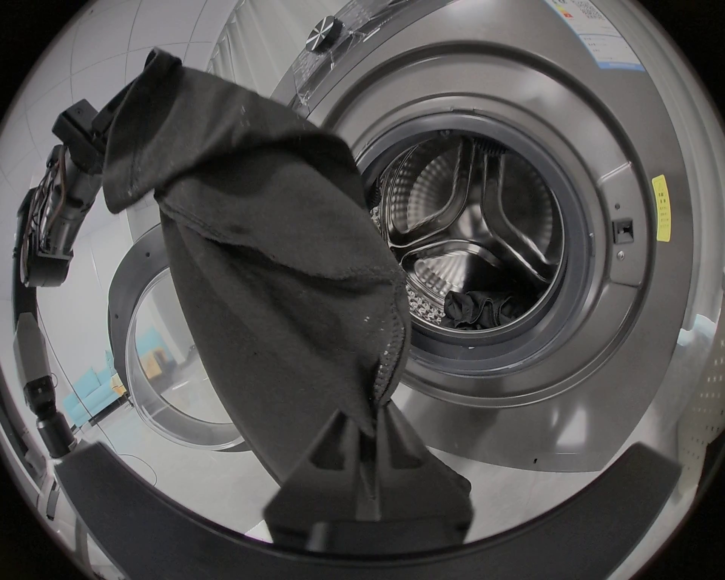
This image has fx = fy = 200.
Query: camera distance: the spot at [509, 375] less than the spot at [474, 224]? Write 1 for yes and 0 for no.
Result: 1
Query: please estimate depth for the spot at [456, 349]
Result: ~0.285 m
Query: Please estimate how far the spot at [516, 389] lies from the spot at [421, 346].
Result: ~0.155 m
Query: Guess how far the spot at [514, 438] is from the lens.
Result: ~0.221 m
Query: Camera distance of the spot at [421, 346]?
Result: ~0.299 m
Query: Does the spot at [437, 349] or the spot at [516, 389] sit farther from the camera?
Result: the spot at [437, 349]
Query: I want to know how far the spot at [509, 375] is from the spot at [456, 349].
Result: ~0.092 m
